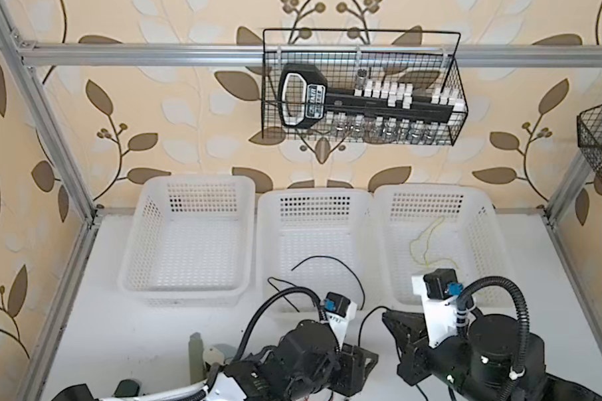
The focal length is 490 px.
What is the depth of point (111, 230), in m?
1.211
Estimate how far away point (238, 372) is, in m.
0.622
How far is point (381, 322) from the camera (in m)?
0.688
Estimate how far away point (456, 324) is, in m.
0.579
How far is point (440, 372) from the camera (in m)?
0.582
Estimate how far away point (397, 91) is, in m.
0.828
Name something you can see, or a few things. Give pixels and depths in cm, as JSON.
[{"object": "black socket tool set", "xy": [305, 99], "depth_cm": 85.6}, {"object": "back black wire basket", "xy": [319, 86], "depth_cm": 83.4}]
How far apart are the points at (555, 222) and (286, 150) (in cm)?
71.8
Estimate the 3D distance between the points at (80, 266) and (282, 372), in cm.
72.4
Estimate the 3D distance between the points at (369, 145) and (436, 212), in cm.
22.8
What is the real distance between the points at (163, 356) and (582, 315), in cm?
87.3
